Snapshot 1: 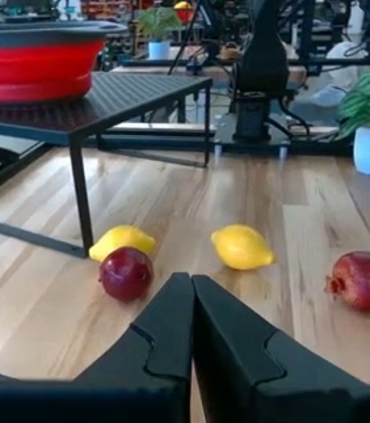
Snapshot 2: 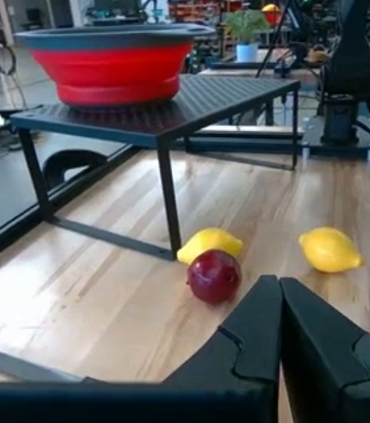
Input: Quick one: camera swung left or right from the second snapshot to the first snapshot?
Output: right
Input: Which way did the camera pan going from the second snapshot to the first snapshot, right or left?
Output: right
